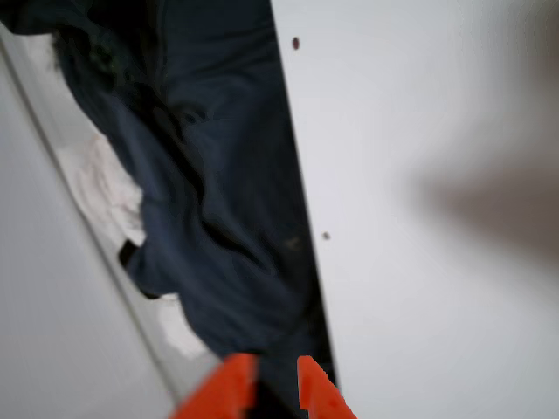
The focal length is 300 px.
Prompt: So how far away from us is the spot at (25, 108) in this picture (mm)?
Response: The spot at (25, 108) sits 952 mm from the camera.

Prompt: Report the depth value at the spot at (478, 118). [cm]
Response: The z-distance from the camera to the spot at (478, 118) is 14.1 cm.

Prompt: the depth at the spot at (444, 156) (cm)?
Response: Along the camera's viewing axis, the spot at (444, 156) is 16.0 cm out.

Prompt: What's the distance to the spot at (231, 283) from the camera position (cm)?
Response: From the viewpoint of this photo, the spot at (231, 283) is 46.8 cm away.

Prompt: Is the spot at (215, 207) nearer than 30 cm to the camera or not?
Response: no

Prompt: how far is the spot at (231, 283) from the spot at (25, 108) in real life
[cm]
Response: Going straight from the spot at (25, 108) to the spot at (231, 283) covers 98.0 cm.

